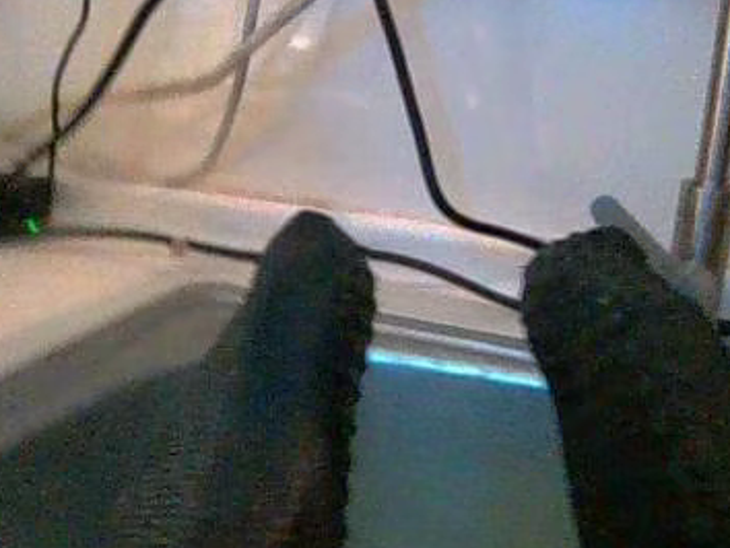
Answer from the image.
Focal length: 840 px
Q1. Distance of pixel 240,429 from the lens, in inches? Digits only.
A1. 2.6

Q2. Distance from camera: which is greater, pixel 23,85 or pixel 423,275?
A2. pixel 23,85

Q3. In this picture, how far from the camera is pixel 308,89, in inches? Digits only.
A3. 18.7

